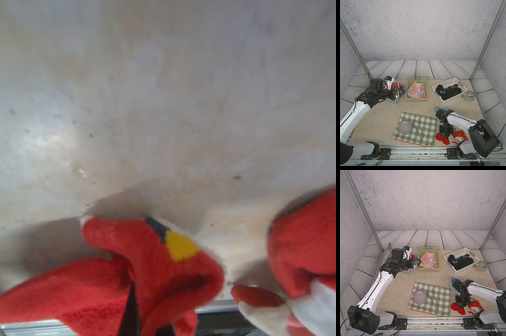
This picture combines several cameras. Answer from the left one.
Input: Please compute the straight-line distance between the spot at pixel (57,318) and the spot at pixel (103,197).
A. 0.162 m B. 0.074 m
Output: B. 0.074 m
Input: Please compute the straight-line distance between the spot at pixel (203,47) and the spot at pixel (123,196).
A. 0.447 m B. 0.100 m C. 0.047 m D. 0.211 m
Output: C. 0.047 m
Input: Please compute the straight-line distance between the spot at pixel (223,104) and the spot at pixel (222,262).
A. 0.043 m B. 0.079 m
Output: B. 0.079 m
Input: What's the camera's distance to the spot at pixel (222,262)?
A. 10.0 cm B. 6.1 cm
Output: A. 10.0 cm
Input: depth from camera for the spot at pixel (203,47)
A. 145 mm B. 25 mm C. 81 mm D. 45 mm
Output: D. 45 mm
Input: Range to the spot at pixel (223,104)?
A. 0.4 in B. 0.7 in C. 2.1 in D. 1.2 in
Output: C. 2.1 in
